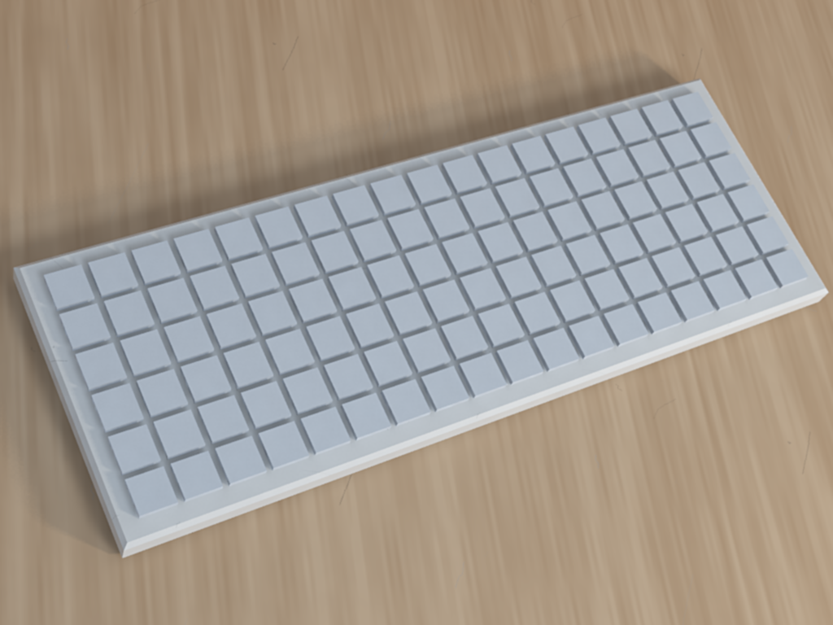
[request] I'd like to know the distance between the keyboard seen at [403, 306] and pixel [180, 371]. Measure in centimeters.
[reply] 10
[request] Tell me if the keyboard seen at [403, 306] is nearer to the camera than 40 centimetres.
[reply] nope
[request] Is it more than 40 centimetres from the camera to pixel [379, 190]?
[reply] yep
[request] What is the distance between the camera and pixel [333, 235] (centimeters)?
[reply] 63
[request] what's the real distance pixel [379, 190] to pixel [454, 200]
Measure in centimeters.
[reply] 4
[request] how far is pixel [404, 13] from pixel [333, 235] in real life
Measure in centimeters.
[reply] 15
